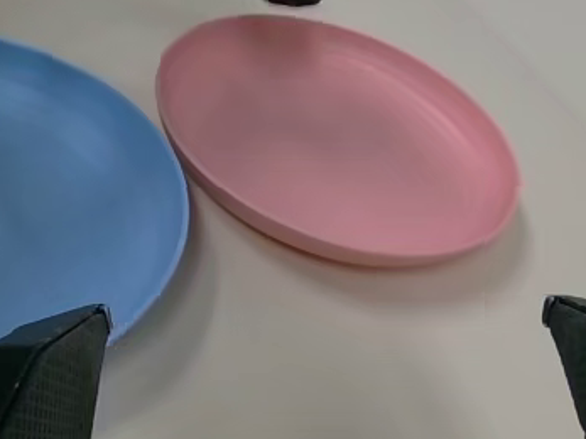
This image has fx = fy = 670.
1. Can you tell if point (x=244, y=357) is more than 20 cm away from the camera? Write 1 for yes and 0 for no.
1
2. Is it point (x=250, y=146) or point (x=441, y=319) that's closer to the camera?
point (x=441, y=319)
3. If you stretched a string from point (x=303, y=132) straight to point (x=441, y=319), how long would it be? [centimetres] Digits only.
12.4
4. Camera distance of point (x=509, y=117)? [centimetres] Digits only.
44.2
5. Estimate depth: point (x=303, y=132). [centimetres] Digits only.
35.0
